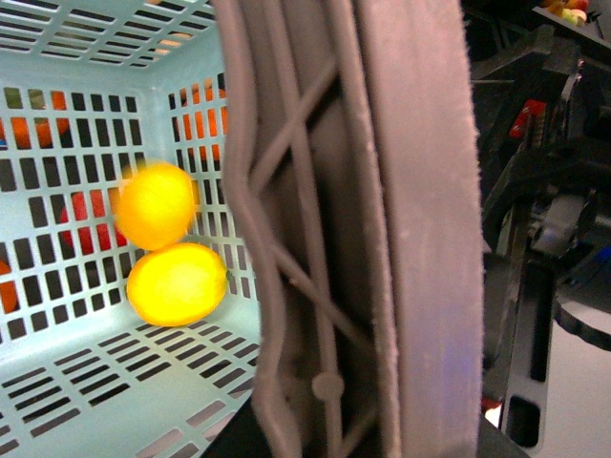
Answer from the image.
The image puts pixel (62, 362) at a depth of 28 centimetres.
Of pixel (99, 205) and pixel (72, 53), nearest the camera position is pixel (72, 53).
Pixel (118, 362) is at a depth of 27 centimetres.
